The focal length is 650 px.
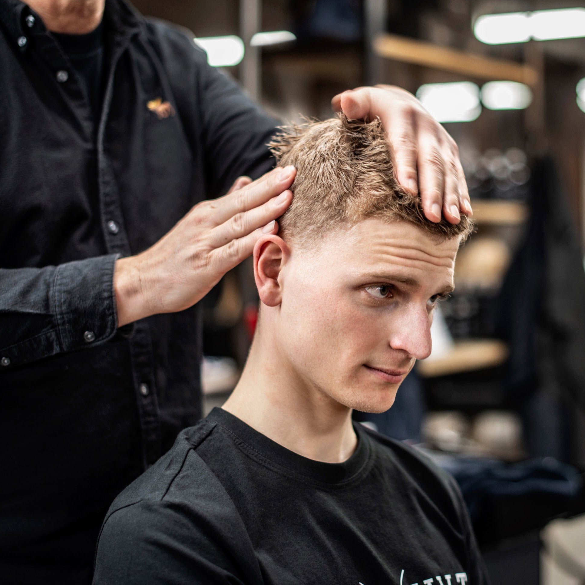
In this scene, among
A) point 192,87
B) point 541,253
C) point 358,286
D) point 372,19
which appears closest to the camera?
point 358,286

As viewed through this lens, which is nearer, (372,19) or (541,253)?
(372,19)

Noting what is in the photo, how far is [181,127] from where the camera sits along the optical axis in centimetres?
143

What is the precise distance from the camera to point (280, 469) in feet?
3.65

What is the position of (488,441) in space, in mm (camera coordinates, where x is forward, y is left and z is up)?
(3917, -1182, -901)

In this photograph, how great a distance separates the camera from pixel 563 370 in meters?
3.33

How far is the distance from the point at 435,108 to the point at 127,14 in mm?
3128

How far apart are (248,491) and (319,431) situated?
0.19m

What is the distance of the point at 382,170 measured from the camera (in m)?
1.09

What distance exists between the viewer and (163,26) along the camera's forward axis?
152 cm

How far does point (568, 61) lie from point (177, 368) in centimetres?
519

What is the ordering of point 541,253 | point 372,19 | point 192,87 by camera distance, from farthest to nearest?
point 541,253 > point 372,19 > point 192,87

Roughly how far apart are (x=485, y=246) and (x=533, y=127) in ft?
2.49

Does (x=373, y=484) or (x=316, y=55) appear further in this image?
(x=316, y=55)

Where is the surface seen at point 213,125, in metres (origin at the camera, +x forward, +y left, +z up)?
(1.47, 0.18, 0.38)

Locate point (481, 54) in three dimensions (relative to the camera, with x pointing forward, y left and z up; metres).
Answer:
(4.25, -1.23, 1.55)

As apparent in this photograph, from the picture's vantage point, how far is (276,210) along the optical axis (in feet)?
3.55

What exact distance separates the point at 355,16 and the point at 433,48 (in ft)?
2.01

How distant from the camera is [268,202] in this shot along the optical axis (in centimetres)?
110

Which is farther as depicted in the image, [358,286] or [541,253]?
[541,253]

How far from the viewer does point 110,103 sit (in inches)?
52.6

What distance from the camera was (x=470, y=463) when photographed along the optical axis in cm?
221

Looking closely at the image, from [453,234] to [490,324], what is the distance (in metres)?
2.86
